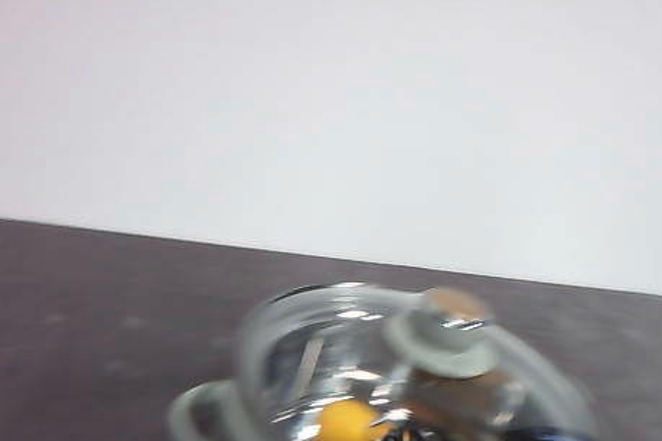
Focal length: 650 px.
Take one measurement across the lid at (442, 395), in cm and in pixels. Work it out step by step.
Physical size ≈ 23.6 cm
Edge pixels: (238, 343), (594, 434)
Size in pixels = √((594 − 238)² + (434 − 343)²) = 367 px
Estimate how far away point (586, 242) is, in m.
1.081
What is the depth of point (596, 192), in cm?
102.9
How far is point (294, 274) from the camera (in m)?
0.796
